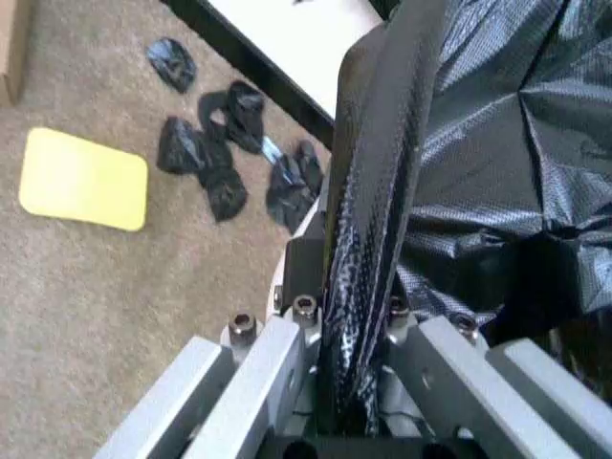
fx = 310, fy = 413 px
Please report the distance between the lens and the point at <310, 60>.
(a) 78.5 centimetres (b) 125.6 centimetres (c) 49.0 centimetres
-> (c) 49.0 centimetres
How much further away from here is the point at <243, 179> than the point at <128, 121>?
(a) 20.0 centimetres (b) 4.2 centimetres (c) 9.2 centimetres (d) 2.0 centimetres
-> (c) 9.2 centimetres
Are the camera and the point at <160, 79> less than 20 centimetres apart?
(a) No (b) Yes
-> (a) No
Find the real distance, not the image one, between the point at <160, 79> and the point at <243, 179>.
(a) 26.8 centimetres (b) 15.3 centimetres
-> (b) 15.3 centimetres
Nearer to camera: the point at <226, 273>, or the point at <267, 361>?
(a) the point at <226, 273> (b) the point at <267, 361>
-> (b) the point at <267, 361>
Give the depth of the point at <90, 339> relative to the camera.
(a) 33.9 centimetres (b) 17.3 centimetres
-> (a) 33.9 centimetres
